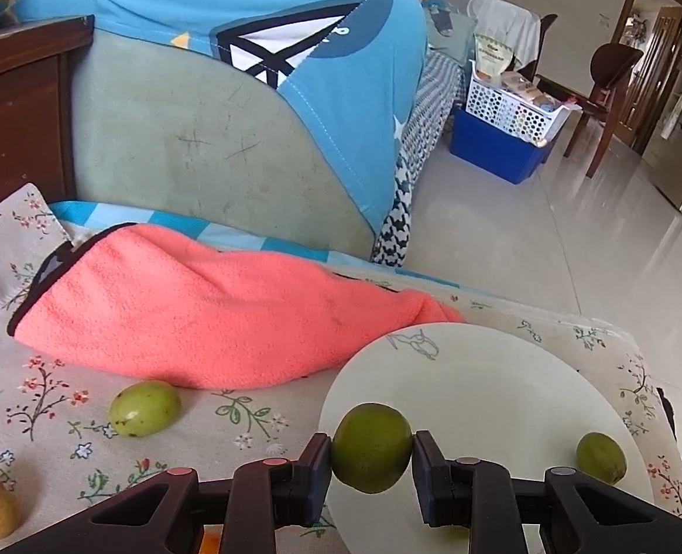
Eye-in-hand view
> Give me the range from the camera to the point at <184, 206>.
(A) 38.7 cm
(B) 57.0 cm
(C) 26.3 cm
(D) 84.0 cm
A
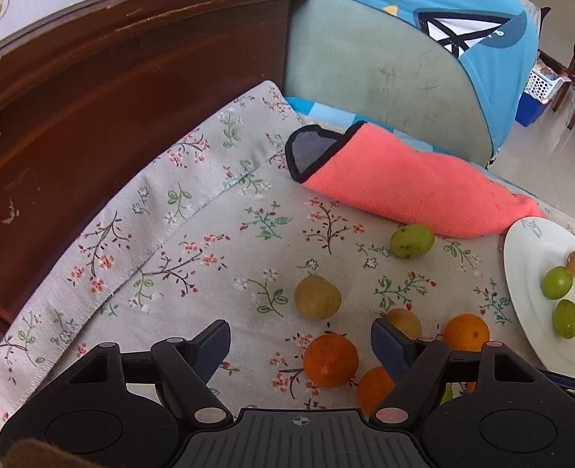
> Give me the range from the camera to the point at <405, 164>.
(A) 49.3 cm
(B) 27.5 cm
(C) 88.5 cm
B
